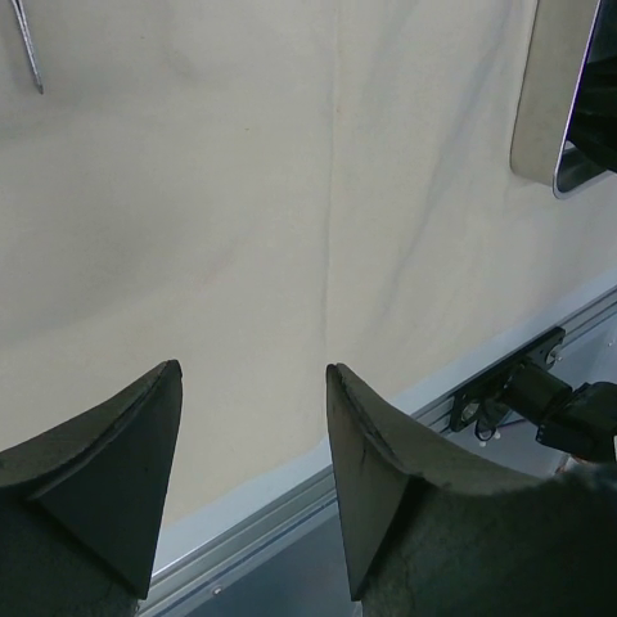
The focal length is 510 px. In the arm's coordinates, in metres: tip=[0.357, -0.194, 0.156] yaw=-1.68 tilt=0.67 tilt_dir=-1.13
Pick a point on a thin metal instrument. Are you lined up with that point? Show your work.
Thin metal instrument: pixel (36, 71)
Going straight down, the gripper lands at: (109, 227)
Gap right in the picture ≈ -0.019 m
Gap up in the picture ≈ 0.070 m
Picture right, in the arm's axes = (cos(yaw), sin(yaw)) = (cos(-1.68), sin(-1.68)) = (-0.109, -0.994)
Picture up, in the arm's axes = (-sin(yaw), cos(yaw)) = (0.994, -0.109)
Move = gap right × picture right + gap up × picture up = -0.019 × (-0.109, -0.994) + 0.070 × (0.994, -0.109) = (0.072, 0.011) m
Target = tip + move = (0.357, -0.194) + (0.072, 0.011) = (0.429, -0.183) m
Length of the move = √(0.072² + 0.011²) = 0.073 m
Lined up (within 0.02 m)? 0.073 ≥ 0.02, so no
